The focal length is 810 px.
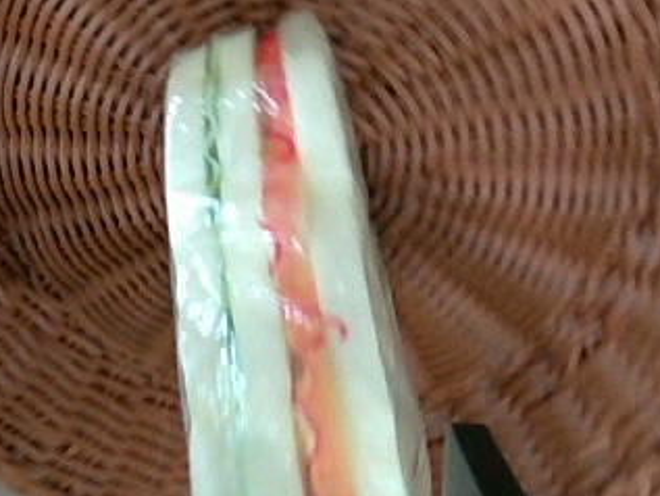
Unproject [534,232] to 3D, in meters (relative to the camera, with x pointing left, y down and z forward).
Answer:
(-0.065, -0.006, 0.263)

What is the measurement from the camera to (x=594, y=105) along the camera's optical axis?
0.787 feet

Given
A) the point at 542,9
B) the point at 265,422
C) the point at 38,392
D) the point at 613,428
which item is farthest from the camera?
the point at 38,392

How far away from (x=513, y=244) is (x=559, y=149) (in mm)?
35

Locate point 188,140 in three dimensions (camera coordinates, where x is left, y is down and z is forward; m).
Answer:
(0.037, -0.028, 0.206)

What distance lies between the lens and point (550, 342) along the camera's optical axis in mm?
277

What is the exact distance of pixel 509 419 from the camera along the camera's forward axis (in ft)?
0.922

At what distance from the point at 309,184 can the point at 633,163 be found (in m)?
0.109

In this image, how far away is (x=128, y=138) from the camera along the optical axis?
25.4cm

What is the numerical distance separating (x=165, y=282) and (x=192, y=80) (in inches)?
3.39

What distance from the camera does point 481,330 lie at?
281mm

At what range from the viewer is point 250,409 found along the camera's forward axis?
18.9 cm

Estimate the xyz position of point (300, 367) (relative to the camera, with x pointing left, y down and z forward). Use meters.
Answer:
(0.007, 0.027, 0.191)

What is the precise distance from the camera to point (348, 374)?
19.1cm

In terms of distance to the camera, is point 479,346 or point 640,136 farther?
point 479,346

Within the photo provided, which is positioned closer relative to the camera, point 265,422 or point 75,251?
point 265,422

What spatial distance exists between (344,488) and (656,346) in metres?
0.119

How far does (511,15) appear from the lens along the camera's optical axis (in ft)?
0.763

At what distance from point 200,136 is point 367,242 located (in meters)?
0.051

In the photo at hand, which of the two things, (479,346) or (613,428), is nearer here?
(613,428)

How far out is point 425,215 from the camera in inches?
10.40

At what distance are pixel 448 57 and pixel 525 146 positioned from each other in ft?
0.122

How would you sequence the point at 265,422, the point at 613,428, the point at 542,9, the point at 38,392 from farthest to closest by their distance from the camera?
1. the point at 38,392
2. the point at 613,428
3. the point at 542,9
4. the point at 265,422
